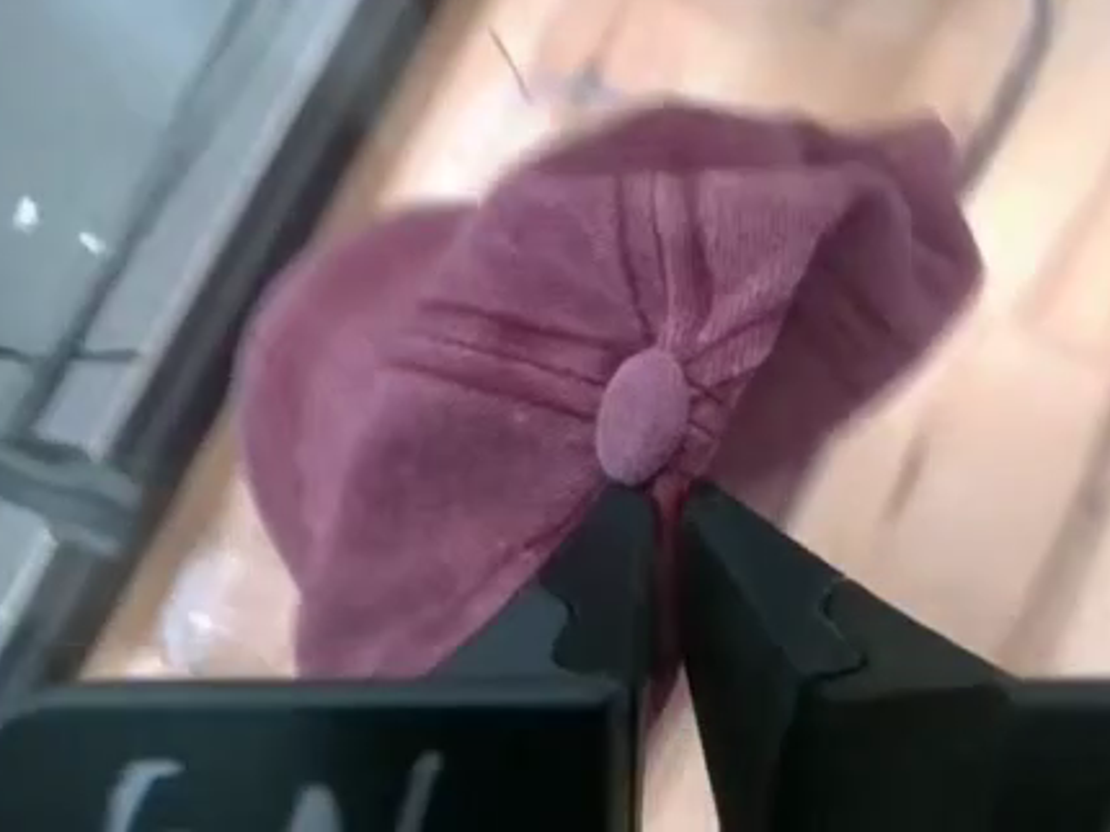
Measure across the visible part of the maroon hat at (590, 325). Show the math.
Physical size ≈ 5.1 cm
Endpoints: (522, 167), (674, 518)
Apparent size = √((674 - 522)² + (518 - 167)²) = 382 px
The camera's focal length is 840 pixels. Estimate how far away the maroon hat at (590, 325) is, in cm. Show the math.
Depth = focal length · physical size / apparent size = 840 · 5.1 / 382 = 11.2 cm
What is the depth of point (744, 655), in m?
0.074
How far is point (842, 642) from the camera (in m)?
0.064
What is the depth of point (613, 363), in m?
0.105
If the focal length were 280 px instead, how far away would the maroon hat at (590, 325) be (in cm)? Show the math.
Depth = focal length · physical size / apparent size = 280 · 5.1 / 382 = 3.7 cm
